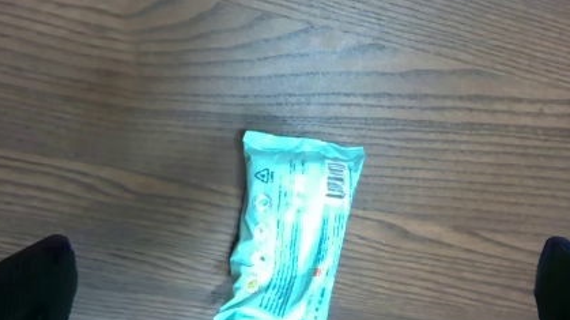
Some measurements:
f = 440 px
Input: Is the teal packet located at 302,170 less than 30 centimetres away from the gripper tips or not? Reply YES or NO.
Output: YES
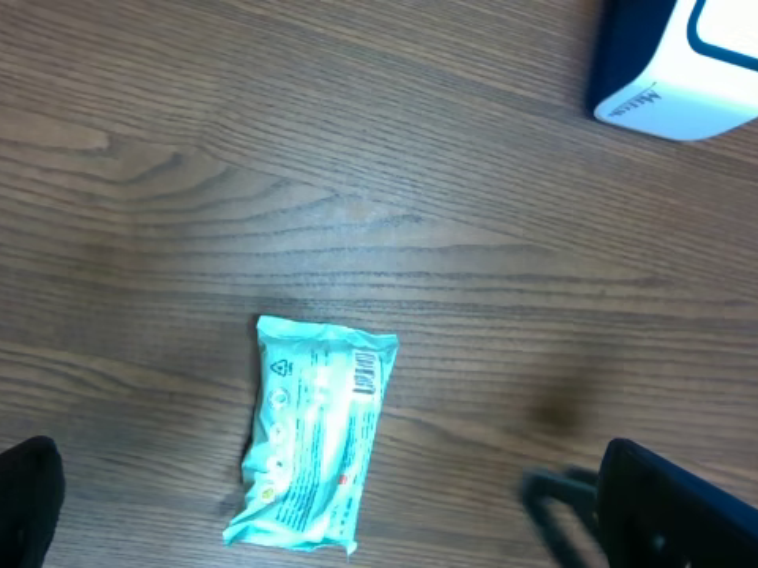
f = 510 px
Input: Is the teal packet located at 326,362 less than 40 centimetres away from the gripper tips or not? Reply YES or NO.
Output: YES
